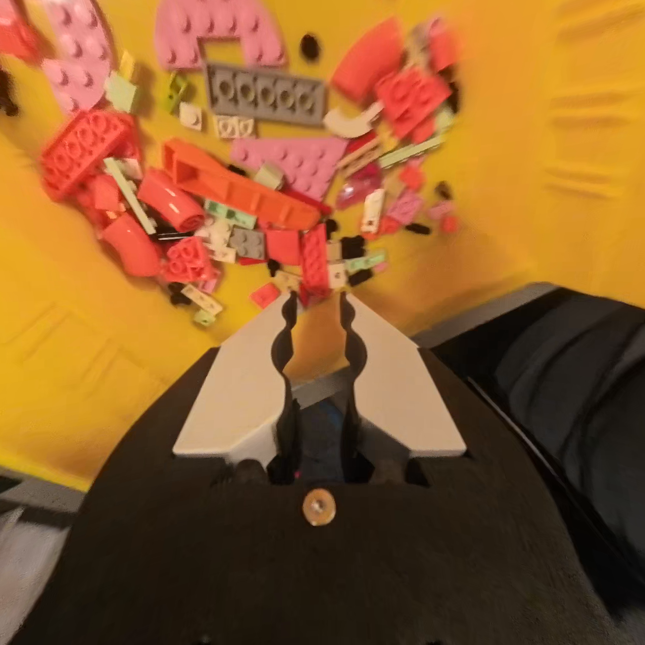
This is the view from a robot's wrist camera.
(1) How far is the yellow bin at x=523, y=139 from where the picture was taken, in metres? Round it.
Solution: approximately 0.11 metres
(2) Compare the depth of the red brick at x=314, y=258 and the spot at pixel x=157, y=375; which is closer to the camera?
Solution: the spot at pixel x=157, y=375
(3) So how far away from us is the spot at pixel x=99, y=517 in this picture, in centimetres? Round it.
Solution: approximately 5 centimetres
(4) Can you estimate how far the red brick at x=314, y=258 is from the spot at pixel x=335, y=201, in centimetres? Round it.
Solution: approximately 3 centimetres
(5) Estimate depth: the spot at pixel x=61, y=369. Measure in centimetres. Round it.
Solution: approximately 10 centimetres
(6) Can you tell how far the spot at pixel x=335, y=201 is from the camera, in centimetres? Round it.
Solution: approximately 15 centimetres
